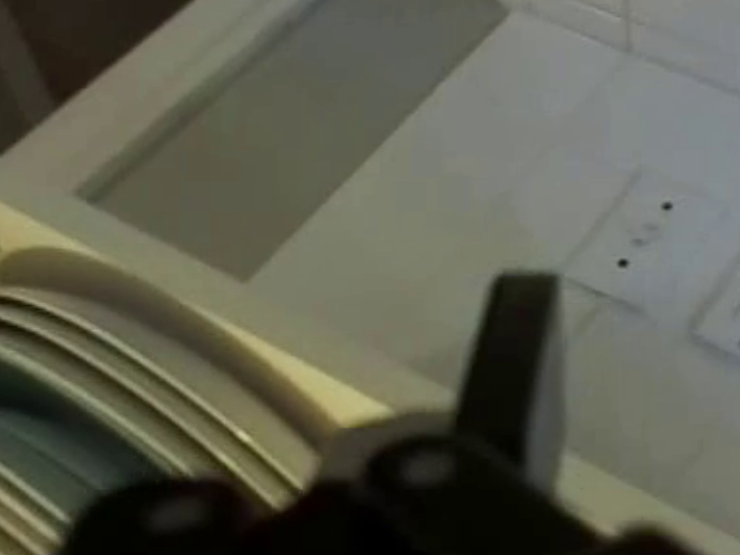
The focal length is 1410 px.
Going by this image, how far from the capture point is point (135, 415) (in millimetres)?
623

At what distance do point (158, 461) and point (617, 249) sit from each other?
17.56 inches

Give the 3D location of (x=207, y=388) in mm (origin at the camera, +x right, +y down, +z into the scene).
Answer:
(-64, 45, 618)

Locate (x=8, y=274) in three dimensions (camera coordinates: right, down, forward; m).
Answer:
(-0.172, -0.003, 0.751)

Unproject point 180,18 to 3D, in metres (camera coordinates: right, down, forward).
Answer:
(-0.148, -0.210, 1.185)

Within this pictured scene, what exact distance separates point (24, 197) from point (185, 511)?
2.011 feet

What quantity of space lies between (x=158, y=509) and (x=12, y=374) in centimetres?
56.8

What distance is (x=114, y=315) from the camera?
0.650 m

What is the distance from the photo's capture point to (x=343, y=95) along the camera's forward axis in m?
1.129

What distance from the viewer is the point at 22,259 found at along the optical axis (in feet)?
2.386

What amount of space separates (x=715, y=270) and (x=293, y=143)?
1.117 feet

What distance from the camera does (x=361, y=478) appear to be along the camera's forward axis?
0.387 ft

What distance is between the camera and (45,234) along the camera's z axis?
69.4 centimetres

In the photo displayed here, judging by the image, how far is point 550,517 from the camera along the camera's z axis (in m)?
0.109

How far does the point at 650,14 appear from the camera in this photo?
1072mm

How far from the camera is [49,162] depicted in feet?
3.550
